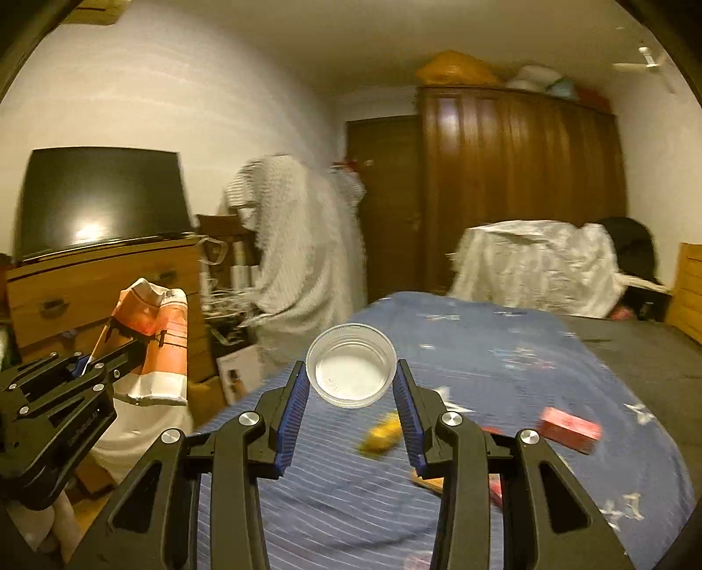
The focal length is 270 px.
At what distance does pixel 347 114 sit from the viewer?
2430mm

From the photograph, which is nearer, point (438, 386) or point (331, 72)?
point (438, 386)

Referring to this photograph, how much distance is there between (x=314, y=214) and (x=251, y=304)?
2.280 ft

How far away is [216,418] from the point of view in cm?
37.4

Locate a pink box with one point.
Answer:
(569, 428)

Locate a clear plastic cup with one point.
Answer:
(351, 371)

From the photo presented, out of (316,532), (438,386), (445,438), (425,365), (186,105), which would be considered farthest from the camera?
(186,105)

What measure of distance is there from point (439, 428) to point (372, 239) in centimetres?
266.2

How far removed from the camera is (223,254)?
132.4 cm

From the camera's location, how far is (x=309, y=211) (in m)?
1.50

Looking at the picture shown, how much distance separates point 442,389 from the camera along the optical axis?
527 millimetres

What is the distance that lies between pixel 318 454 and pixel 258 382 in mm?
935

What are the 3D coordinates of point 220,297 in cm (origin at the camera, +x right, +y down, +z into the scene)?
(-63.8, -1.9, 121.1)

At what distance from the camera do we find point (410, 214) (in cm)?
247.4

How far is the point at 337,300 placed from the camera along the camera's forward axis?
1.70 m

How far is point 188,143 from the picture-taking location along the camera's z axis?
1061mm

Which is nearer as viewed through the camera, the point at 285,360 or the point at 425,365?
the point at 425,365

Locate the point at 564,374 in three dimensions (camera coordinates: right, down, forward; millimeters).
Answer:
(565, 193, 534)

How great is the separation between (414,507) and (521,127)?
2399 mm
